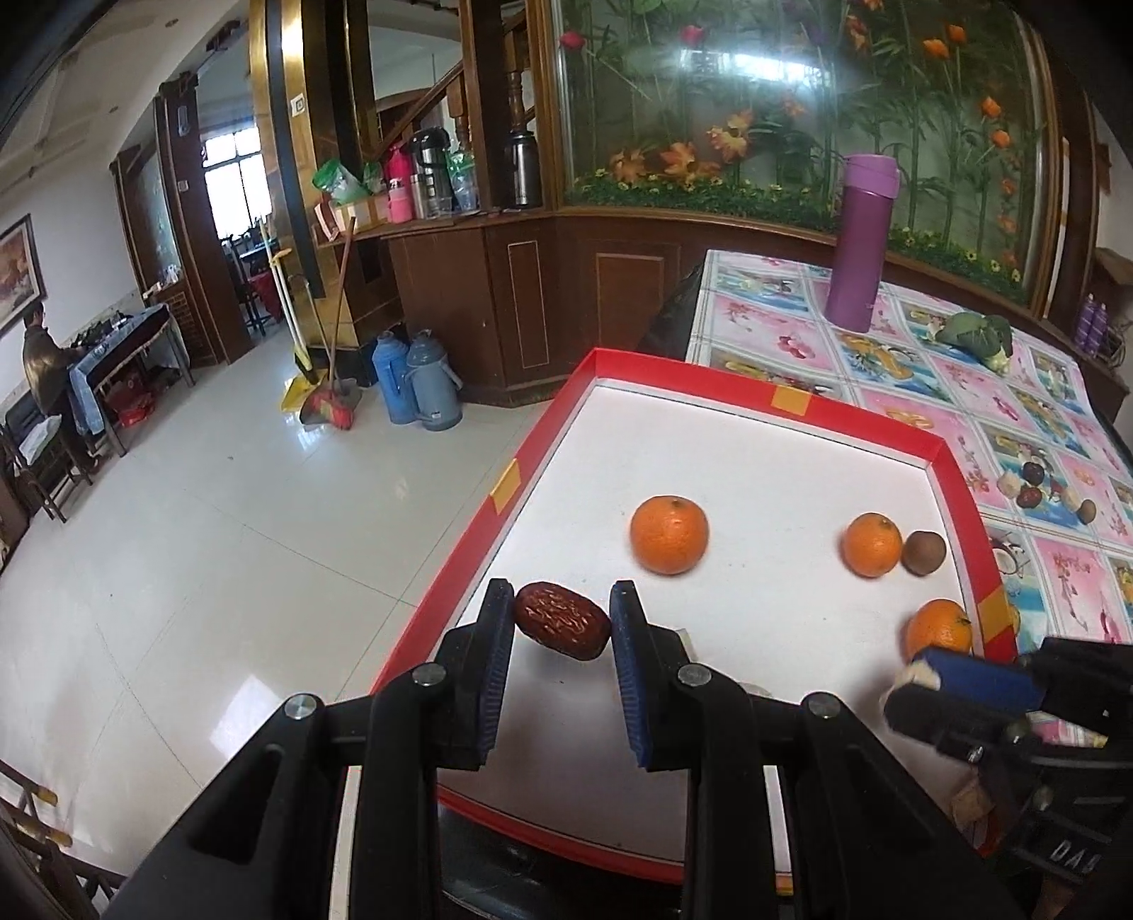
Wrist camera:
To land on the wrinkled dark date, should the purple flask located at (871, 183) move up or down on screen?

down

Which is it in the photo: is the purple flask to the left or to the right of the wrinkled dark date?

right

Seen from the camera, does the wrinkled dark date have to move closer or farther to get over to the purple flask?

farther

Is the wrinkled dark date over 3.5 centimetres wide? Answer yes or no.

No.

